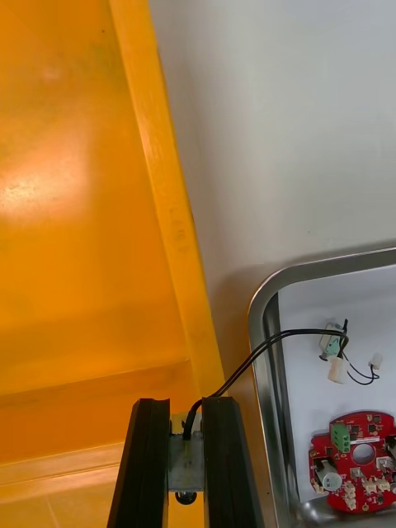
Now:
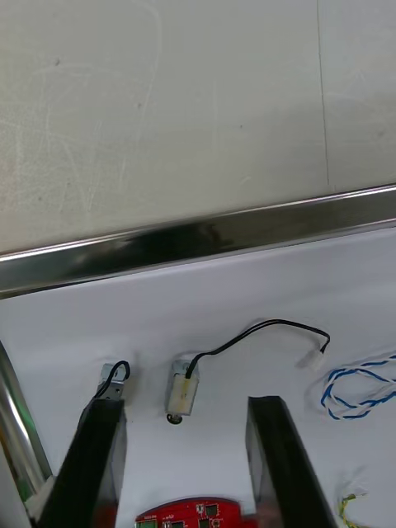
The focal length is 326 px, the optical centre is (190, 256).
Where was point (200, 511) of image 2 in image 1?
[370, 420]
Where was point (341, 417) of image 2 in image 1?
out of view
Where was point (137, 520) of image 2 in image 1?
[331, 422]
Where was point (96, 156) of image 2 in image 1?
[341, 211]
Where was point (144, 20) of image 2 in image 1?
[373, 147]
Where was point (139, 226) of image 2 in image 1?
[357, 247]
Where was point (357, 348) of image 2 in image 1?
out of view
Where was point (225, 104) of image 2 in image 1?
out of view
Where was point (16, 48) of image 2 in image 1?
[311, 162]
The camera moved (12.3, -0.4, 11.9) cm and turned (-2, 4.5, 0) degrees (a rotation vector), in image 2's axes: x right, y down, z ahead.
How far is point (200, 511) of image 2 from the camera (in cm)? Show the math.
In image 1: (370, 420)
Lens distortion: too large to triangulate
Estimated depth ≈ 16.3 cm
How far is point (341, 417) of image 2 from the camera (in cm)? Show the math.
In image 1: out of view, so can't triangulate
Estimated depth ≈ 15.7 cm
